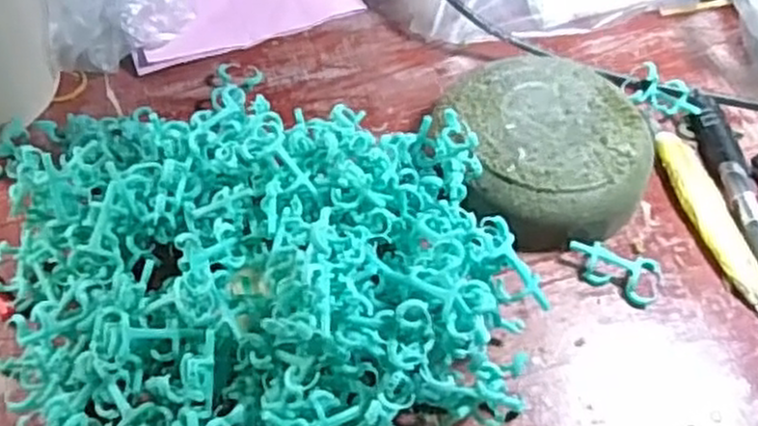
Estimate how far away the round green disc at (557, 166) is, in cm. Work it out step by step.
Edge pixels: (434, 116), (646, 117)
Real size ≈ 10.5 cm
Apparent size = sqrt((646 - 434)^2 + (117 - 116)^2) = 212 px
Focal length ≈ 760 px
Depth = focal length * real size / apparent size = 760 * 10.5 / 212 = 37.6 cm
